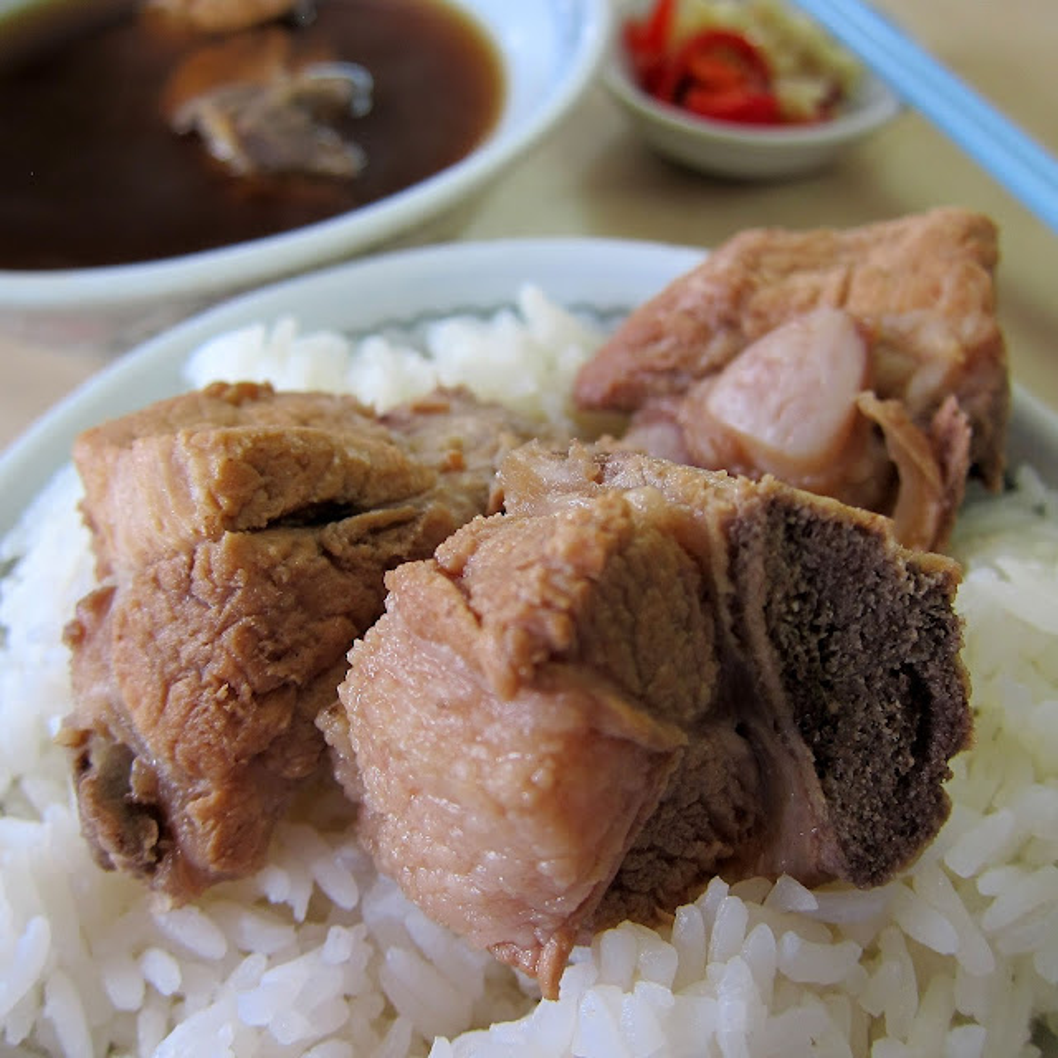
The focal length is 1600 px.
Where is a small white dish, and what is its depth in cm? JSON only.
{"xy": [746, 139], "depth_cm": 44.3}
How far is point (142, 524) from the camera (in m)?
0.28
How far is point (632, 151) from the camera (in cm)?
48.2
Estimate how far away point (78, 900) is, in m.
0.29
